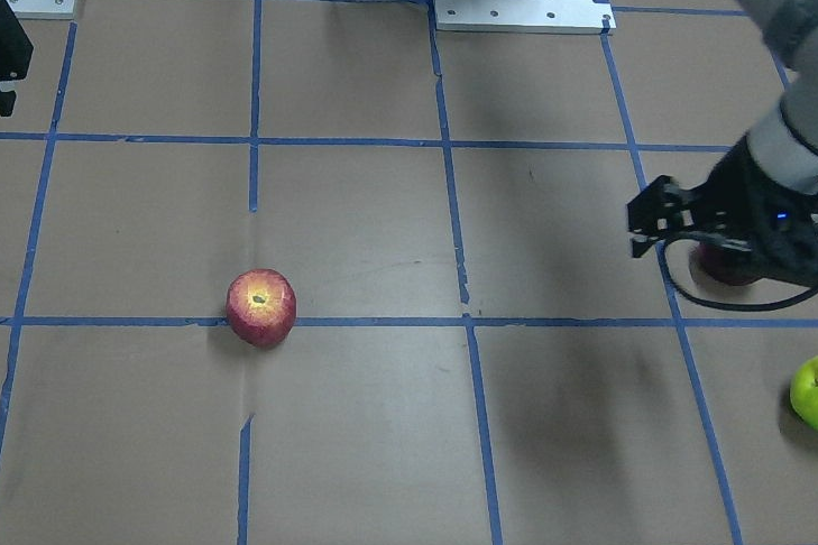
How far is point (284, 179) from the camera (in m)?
0.946
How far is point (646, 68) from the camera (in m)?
1.054
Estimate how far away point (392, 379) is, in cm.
82.8
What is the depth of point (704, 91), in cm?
104.2
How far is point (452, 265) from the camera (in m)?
0.899
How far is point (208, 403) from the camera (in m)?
0.808
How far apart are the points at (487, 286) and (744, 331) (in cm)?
28.7
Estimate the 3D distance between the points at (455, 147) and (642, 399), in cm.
36.1
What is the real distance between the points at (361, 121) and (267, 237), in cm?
20.3
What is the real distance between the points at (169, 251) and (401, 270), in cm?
26.5
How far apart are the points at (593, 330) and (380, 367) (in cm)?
24.3
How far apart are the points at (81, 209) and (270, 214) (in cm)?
22.1
